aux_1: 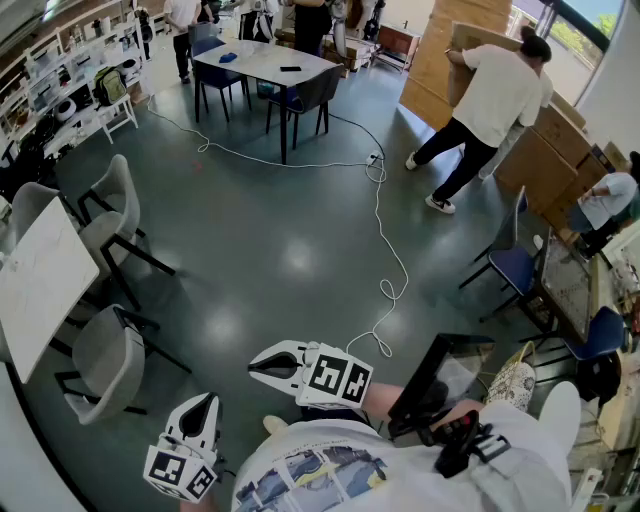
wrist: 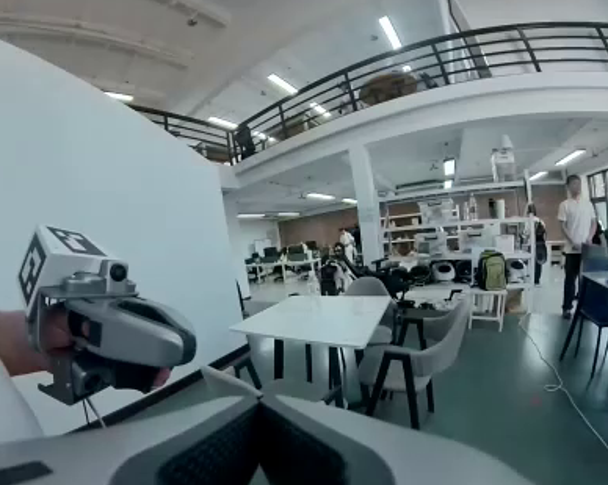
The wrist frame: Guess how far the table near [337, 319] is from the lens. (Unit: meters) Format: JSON {"value_m": 1.13}
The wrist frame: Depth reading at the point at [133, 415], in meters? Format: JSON {"value_m": 1.21}
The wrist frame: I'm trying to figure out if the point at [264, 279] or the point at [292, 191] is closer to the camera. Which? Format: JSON {"value": "point at [292, 191]"}
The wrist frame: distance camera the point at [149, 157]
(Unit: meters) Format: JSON {"value_m": 1.72}
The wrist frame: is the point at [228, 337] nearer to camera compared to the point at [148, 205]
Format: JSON {"value": false}
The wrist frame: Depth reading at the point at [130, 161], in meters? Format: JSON {"value_m": 1.55}
